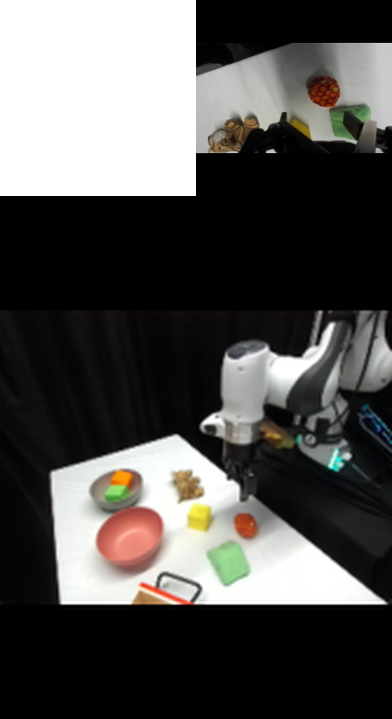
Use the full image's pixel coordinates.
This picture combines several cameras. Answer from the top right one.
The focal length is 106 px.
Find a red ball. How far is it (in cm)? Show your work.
Position in the image: (324, 91)
Endpoints: (308, 91), (339, 91)
Size in the image = 339 - 308 = 31 px
Real size ≈ 6.9 cm
Depth = focal length * real size / size in the image = 106 * 6.9 / 31 = 23.6 cm
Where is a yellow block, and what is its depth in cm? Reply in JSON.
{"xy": [301, 127], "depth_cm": 28.3}
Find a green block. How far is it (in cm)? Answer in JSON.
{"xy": [337, 122], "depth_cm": 27.7}
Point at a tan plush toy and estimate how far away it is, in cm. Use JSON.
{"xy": [233, 133], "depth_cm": 27.8}
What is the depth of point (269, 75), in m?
0.267
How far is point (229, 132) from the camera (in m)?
0.276
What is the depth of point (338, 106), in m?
0.281
